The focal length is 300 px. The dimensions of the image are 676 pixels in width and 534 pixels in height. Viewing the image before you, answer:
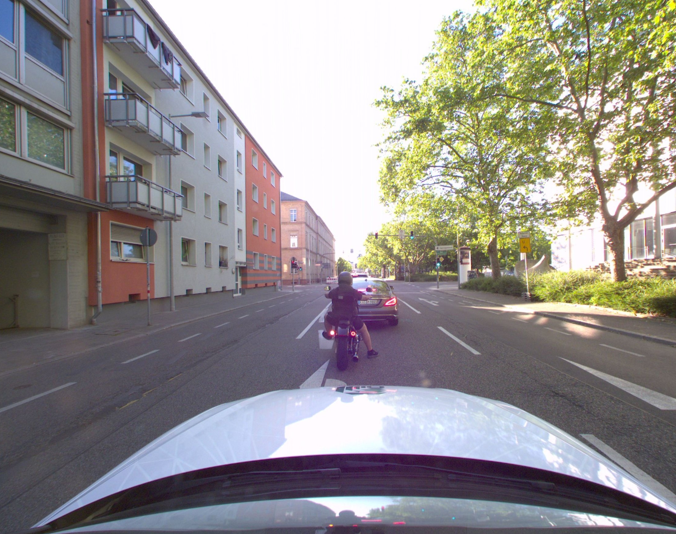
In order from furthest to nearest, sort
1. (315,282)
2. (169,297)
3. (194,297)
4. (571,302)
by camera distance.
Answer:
(315,282) > (194,297) > (169,297) > (571,302)

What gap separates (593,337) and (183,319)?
12.7m

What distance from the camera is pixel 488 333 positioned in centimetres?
729

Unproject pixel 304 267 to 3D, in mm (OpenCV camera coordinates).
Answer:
(-5276, 1, 49043)

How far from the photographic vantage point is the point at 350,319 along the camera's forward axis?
5.08m

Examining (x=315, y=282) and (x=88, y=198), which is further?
(x=315, y=282)

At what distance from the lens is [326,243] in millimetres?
75179

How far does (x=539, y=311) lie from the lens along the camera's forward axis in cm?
1085

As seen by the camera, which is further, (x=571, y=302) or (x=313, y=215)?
(x=313, y=215)

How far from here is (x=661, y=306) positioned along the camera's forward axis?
8165 mm

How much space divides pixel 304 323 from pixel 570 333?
7.44 metres

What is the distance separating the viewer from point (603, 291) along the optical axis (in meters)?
10.2

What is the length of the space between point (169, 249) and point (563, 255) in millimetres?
36095

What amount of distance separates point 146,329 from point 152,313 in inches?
145

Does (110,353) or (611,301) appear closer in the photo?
(110,353)

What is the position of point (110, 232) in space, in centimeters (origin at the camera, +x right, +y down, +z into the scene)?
(-775, -114, 1071)

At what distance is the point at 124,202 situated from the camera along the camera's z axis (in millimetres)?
10556

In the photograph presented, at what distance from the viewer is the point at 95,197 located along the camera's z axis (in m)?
10.2

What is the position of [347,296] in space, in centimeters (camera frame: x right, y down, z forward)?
(17, 49, 499)

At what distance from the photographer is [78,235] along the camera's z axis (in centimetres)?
973

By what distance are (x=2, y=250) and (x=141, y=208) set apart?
3.91m

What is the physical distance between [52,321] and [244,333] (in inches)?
239

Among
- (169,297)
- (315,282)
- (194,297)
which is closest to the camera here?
(169,297)
